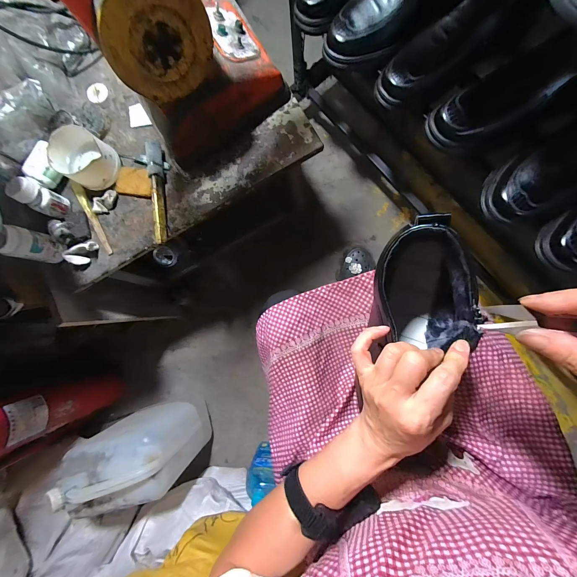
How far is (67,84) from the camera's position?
20.08 inches

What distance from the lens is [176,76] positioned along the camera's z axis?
1.161ft

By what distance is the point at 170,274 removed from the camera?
2.382 feet

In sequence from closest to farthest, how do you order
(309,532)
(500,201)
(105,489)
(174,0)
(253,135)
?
(309,532) < (174,0) < (500,201) < (253,135) < (105,489)

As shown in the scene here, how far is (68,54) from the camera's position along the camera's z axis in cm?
50.2

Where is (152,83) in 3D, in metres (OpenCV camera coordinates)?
(-0.184, -0.276, 0.346)

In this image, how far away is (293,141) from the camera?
0.467 m

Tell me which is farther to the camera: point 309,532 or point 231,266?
point 231,266

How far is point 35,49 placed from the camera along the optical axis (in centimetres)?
46.8

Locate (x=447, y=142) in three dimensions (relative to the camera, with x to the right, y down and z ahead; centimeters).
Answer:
(27.0, -24.8, 43.6)

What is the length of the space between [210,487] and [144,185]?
0.730 metres

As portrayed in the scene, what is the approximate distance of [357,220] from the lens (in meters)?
0.838

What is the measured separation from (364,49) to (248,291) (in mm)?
602

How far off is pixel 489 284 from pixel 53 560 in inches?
53.20

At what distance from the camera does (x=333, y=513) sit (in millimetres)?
246

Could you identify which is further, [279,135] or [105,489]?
[105,489]

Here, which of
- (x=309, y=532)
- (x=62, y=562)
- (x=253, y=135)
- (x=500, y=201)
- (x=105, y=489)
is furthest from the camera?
(x=62, y=562)

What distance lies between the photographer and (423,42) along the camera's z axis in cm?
40.9

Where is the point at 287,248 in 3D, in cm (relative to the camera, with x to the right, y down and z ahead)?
(-0.2, -11.4, 72.4)

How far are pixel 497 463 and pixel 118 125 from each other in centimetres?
82.3

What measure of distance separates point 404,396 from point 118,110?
2.239 ft

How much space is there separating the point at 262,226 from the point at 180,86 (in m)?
0.367

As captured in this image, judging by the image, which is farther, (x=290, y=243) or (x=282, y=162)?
(x=290, y=243)
